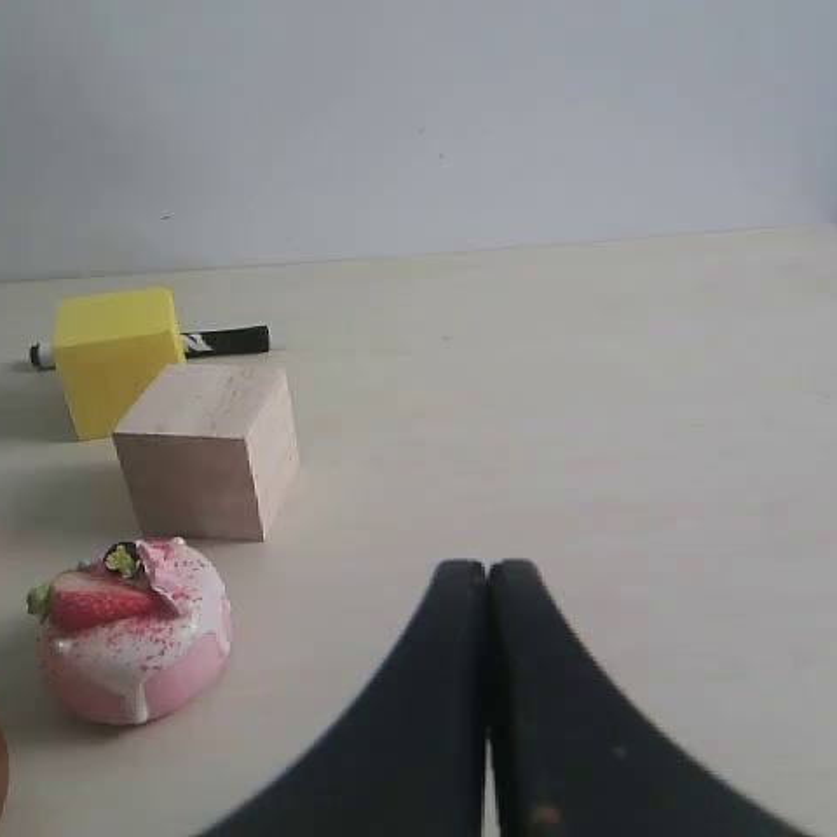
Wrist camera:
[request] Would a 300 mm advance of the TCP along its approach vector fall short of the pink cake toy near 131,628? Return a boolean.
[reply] false
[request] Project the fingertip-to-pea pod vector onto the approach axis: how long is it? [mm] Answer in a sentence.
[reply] I can't answer that: there isn't a pea pod in the photo.
